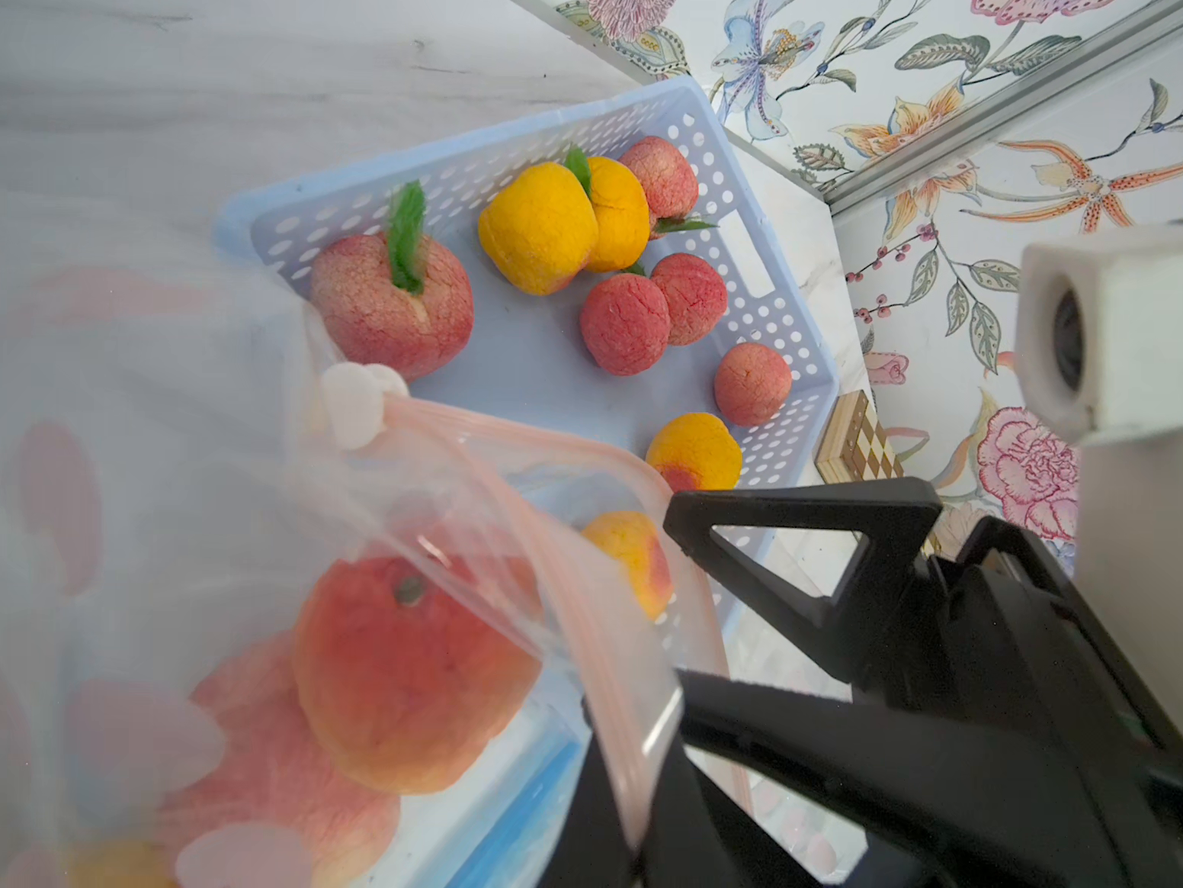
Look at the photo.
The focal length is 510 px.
- Working rightmost-first in the camera view, which should be grasped before the other, the pink fruit @ (623, 313) or the peach @ (389, 326)?
= the pink fruit
- If someone said the pink fruit @ (623, 313) is to the right of the peach @ (389, 326) in this photo, would they be right?
= yes
